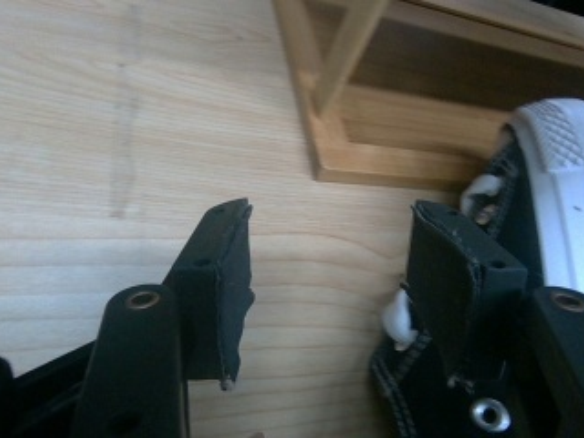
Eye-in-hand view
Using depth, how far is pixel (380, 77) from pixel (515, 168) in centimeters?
13.2 cm
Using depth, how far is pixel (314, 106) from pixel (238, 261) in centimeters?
14.8 cm
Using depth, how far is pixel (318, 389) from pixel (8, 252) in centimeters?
12.0 cm
